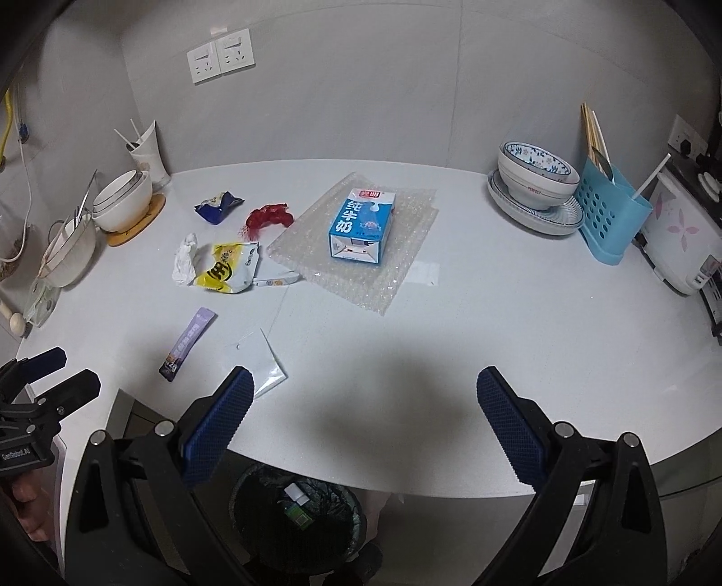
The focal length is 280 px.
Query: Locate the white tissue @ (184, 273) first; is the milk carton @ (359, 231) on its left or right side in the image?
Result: right
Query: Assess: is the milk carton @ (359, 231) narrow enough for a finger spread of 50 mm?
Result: No
